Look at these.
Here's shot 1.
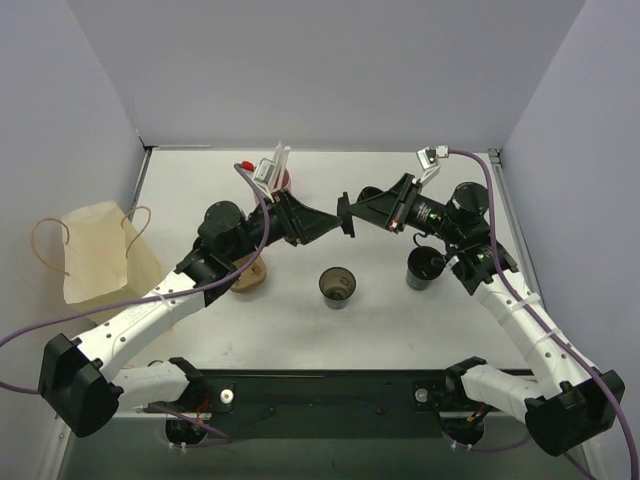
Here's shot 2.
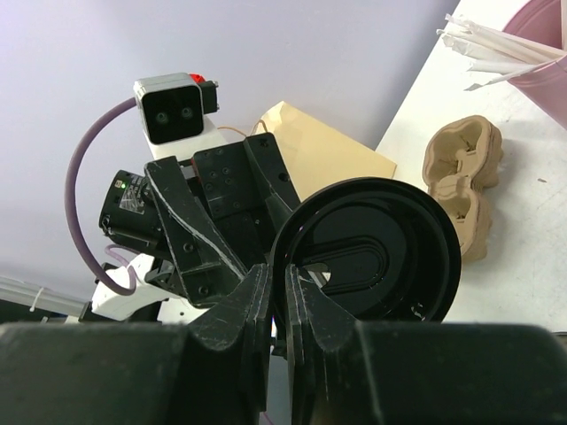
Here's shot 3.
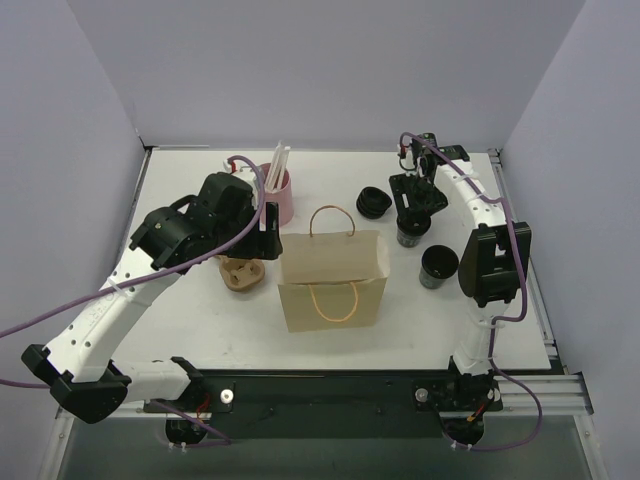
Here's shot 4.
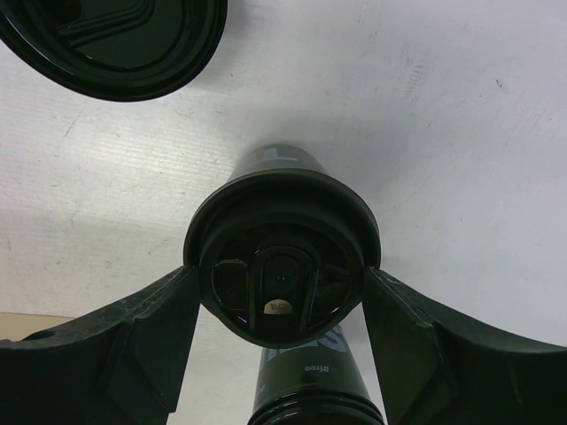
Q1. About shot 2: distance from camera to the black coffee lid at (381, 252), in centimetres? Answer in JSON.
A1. {"answer_cm": 16.7}

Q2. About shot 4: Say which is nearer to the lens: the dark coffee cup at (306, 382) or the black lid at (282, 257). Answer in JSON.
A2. {"answer": "black lid"}

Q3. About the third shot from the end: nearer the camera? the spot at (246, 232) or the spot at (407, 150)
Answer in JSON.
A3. {"answer": "spot at (246, 232)"}

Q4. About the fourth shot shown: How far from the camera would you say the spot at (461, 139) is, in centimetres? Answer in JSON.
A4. {"answer_cm": 23.5}

